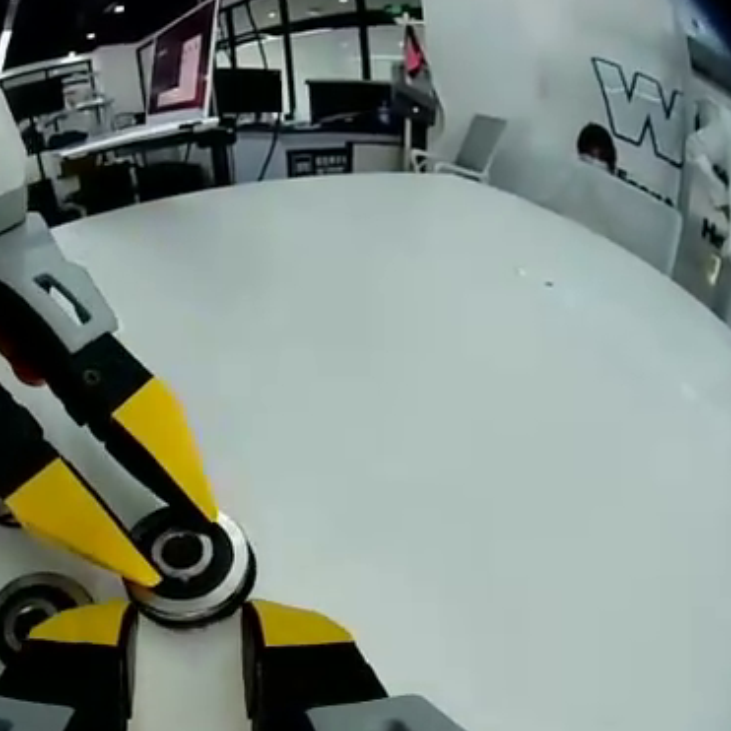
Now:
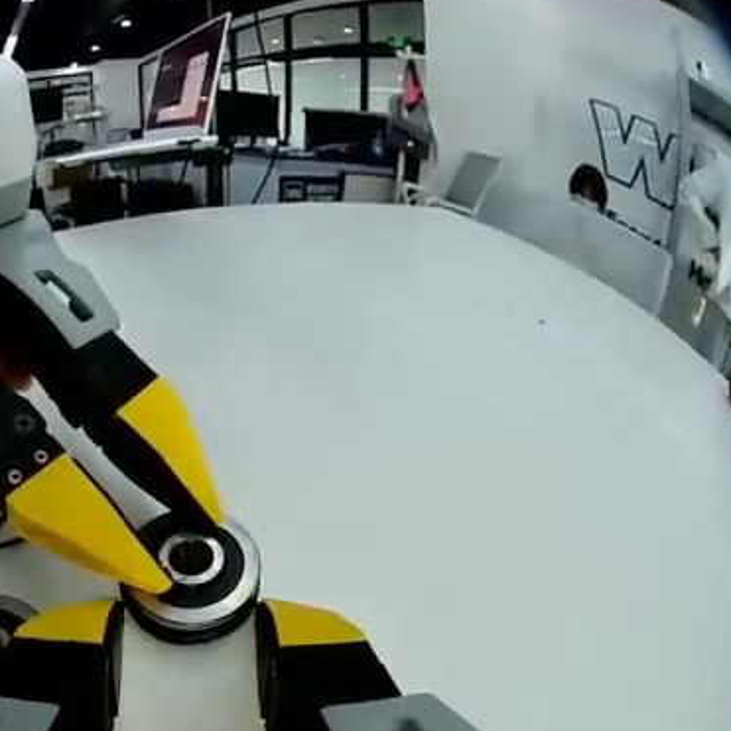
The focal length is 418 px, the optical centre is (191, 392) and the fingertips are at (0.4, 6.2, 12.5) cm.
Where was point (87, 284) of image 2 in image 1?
[85, 285]
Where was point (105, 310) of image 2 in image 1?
[102, 311]
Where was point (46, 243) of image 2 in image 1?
[45, 245]
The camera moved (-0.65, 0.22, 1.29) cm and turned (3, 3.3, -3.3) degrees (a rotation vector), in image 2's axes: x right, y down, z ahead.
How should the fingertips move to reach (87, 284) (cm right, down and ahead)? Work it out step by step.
Match in image 1: (85, 285)
Lens distortion: too large to triangulate
Estimated depth ~ 13.4 cm
Right of the camera ~ -3.5 cm
Down from the camera ~ -3.6 cm
Offset = (right, down, depth) - fingertips = (-3.5, -3.6, 13.4) - (0.4, 6.2, 12.5) = (-3.9, -9.8, 0.9) cm
Would the fingertips close on that exact spot? no
